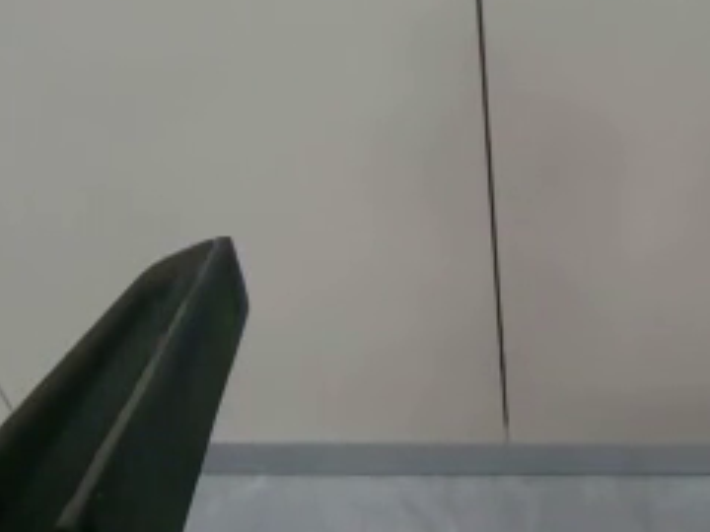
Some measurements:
Q: Please tell me the depth of the point at 66,143 as seen from the camera. I need it in inches.
A: 25.5 inches
Q: Please tell me the depth of the point at 631,506 as seen from the camera. I need it in inches.
A: 32.7 inches
Q: Please tell me the depth of the point at 412,320 as seen from the camera. I need it in inches.
A: 27.7 inches
Q: Please tell me the depth of the point at 474,261 as seen from the camera. I need it in inches.
A: 25.9 inches
